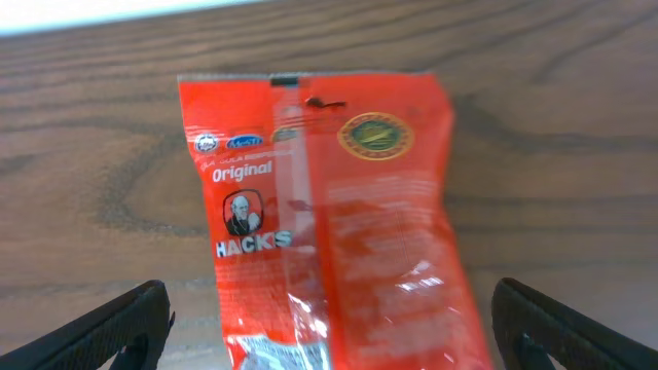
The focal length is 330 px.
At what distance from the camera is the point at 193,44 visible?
164 millimetres

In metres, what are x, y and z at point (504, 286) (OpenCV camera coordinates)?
(0.048, 0.028, 0.089)

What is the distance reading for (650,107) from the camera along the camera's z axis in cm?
15.6

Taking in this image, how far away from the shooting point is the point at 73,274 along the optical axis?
0.15m

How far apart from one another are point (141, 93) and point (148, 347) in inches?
4.83

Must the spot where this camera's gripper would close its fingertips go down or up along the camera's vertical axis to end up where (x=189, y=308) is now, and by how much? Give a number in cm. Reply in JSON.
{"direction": "down", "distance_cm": 2.0}

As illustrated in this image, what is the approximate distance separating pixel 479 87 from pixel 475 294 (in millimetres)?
95

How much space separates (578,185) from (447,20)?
3.91 inches

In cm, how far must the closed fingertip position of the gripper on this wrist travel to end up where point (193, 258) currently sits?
8.0

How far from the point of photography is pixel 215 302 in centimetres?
14.6

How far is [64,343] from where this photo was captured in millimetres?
63

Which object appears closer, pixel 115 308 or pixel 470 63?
pixel 115 308

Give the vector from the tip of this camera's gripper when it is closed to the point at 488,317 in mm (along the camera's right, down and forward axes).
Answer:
(71, 23, 49)

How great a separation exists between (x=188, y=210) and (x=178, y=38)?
86mm

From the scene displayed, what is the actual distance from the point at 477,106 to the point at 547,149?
3.8 cm

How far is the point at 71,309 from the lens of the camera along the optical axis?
0.479 feet

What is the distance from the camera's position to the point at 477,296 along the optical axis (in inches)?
5.70

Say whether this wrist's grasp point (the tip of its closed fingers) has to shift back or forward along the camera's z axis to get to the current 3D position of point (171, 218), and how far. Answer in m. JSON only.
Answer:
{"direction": "forward", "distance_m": 0.057}

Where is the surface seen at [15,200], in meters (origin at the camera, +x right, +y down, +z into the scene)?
(-0.143, 0.008, 0.153)

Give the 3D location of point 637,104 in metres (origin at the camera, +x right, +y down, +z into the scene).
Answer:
(0.147, -0.037, 0.156)

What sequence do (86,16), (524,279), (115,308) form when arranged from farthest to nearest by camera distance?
(86,16) > (524,279) > (115,308)

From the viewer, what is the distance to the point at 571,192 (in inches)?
5.93

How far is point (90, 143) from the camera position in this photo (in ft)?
0.51

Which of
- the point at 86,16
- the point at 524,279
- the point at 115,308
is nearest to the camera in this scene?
the point at 115,308

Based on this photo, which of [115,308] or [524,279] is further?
[524,279]

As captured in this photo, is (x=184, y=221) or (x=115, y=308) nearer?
(x=115, y=308)
